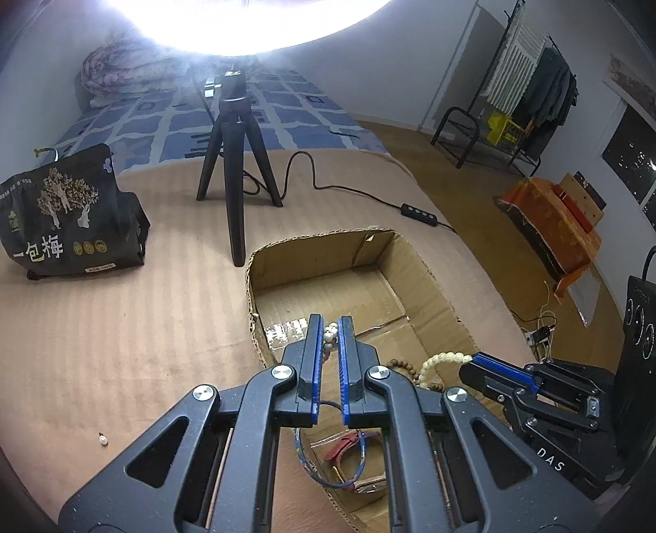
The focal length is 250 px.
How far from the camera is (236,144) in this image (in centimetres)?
21.3

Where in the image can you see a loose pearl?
[102,441]

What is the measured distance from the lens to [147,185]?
12.30 inches

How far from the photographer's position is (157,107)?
523 millimetres

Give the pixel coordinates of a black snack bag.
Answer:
(69, 217)

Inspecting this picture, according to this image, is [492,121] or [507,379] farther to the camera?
[492,121]

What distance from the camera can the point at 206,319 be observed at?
0.222 meters

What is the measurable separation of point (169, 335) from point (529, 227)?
67.93 inches

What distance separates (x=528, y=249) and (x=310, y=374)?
5.292 ft

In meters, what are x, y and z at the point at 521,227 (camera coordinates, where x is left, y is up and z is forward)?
(-1.205, 0.198, 1.241)

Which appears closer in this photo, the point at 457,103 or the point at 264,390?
the point at 264,390

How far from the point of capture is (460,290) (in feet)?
1.086

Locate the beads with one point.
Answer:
[449, 357]

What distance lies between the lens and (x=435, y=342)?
24.3 cm

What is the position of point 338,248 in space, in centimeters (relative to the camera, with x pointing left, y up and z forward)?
(-1.0, 1.1, 26.0)

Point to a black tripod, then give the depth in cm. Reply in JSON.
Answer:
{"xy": [235, 163], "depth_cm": 22.3}

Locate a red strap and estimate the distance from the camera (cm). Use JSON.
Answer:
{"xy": [342, 447], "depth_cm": 15.6}

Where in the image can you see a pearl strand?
(330,338)

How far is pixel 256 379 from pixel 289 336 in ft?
0.517

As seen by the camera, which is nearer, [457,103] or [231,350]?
[231,350]

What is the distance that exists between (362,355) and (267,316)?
0.161m

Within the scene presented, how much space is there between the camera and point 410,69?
1324mm

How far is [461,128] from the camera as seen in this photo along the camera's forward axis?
4.755 ft
